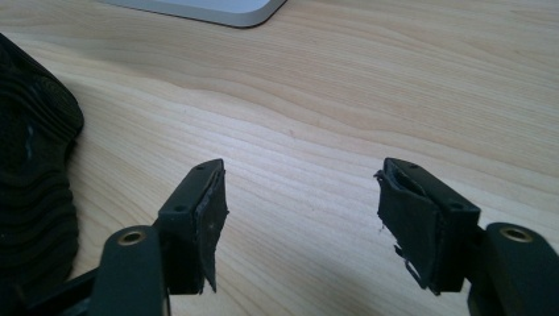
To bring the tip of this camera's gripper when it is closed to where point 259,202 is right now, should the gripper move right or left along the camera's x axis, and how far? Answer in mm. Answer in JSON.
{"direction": "left", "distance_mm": 19}

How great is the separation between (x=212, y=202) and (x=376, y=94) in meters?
0.149

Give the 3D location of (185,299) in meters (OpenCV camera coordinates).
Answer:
(-0.042, 0.064, 0.127)

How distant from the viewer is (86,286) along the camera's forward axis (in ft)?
0.199

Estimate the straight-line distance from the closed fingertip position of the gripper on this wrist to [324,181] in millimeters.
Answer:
48

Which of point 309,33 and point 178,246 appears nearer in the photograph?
point 178,246

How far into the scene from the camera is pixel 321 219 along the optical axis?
0.144m

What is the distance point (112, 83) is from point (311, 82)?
15.9 cm

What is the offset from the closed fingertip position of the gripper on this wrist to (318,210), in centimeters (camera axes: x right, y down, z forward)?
(1.1, 2.0, 3.5)

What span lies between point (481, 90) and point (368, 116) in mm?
78

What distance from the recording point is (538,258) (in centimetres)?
5.7

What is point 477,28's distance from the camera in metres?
0.224

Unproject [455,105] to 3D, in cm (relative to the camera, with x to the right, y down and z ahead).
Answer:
(11.1, -3.3, 18.0)

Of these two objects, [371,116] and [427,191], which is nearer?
[427,191]

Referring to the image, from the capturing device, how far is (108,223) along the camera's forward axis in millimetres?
155

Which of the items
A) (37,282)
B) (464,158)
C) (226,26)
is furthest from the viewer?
(226,26)

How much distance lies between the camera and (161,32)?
26.9 cm

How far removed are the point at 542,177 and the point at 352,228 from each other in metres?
0.102

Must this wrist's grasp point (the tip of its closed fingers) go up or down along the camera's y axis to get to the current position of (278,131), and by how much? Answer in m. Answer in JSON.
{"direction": "up", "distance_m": 0.023}

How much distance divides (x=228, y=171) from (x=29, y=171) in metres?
0.096

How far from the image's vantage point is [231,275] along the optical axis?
0.132 metres

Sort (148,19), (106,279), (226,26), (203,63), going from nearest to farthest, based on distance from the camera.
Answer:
(106,279), (203,63), (226,26), (148,19)

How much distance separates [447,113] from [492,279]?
143mm

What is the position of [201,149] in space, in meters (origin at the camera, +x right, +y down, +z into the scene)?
(-0.049, -0.005, 0.179)

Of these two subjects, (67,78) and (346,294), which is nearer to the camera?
(346,294)

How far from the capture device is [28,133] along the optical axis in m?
0.149

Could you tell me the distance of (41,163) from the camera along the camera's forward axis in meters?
0.147
